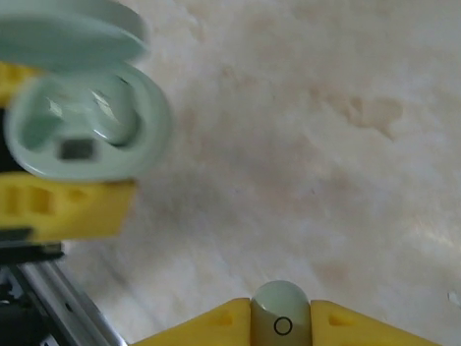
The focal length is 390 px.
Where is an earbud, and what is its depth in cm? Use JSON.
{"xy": [107, 102], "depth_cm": 12.4}
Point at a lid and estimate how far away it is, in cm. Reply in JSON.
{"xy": [46, 28], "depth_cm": 10.6}
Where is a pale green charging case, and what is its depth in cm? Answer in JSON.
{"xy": [82, 37], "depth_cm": 11.2}
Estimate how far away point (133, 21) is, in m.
0.112
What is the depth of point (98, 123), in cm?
12.4
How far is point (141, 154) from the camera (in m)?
0.125
